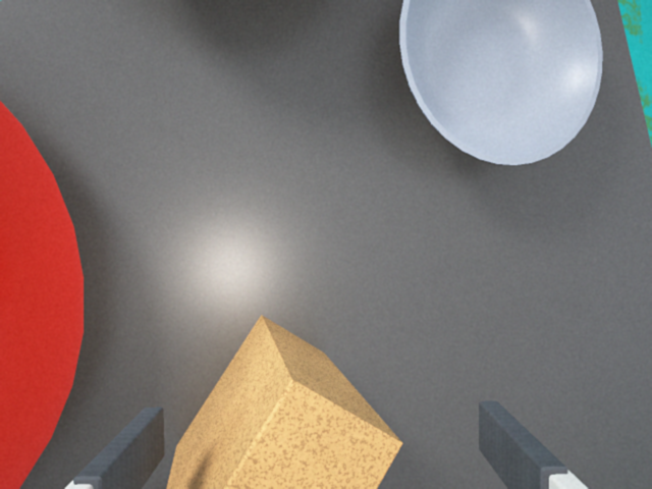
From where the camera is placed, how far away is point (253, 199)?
198 mm

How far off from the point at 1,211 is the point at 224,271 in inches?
3.60

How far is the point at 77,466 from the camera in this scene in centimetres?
18.1

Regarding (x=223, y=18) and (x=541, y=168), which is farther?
(x=541, y=168)

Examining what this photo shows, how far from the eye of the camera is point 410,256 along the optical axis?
219 millimetres

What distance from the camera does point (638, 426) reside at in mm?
259

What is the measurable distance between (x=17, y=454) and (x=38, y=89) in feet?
0.493

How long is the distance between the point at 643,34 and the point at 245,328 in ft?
0.999

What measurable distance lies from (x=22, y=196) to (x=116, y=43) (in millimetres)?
80

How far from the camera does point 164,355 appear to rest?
0.189 meters

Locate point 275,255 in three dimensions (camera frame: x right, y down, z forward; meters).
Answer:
(-0.025, 0.005, 0.201)

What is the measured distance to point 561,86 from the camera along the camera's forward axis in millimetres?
224

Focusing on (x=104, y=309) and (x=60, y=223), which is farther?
(x=104, y=309)

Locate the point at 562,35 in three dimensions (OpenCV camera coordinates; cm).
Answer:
(13.1, -11.6, 22.2)

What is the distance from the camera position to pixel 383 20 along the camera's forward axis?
0.214 metres

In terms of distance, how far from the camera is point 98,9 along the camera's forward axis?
0.593 ft

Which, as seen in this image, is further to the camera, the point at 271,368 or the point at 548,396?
the point at 548,396
